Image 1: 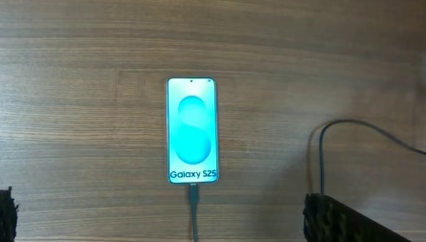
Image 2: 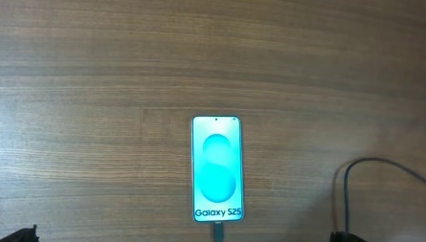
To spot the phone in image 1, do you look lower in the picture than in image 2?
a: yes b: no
b
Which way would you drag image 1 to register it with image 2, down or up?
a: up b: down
b
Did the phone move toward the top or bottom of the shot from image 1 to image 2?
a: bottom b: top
a
